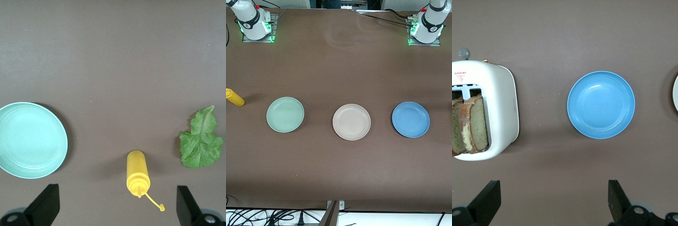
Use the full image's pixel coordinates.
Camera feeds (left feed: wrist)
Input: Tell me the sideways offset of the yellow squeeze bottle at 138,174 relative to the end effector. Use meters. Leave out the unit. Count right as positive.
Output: 0.023
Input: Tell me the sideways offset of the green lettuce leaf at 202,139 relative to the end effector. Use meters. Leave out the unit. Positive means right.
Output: 0.192
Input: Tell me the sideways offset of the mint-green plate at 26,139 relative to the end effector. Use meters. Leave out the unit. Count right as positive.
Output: -0.257
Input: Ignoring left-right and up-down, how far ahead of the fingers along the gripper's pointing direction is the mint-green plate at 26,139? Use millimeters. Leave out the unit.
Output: 347
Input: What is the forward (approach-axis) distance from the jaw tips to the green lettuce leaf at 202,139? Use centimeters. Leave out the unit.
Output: 34.4
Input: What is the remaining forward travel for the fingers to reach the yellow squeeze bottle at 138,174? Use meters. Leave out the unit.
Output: 0.220
